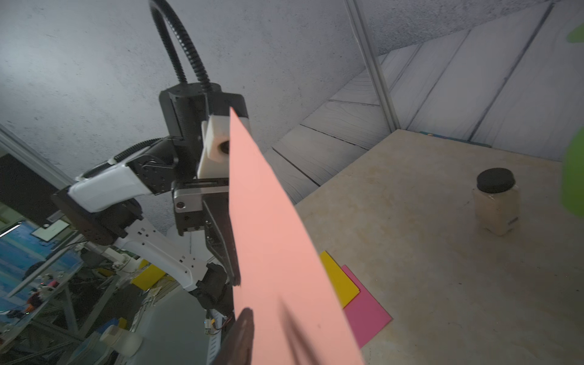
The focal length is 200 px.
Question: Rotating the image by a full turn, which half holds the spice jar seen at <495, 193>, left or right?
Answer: right

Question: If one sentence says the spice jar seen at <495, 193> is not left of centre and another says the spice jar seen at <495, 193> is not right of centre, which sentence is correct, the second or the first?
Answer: the first

